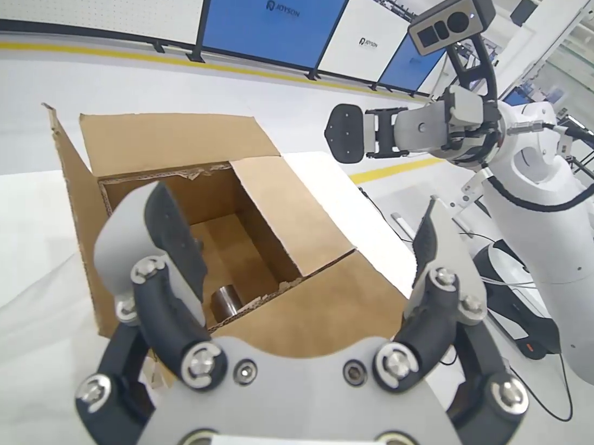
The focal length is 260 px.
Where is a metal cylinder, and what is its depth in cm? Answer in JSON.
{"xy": [225, 302], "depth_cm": 39.7}
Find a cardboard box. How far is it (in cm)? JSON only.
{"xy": [314, 294], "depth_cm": 32.8}
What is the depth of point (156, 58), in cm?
203.4
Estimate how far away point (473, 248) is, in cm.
202.6
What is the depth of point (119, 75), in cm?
170.0
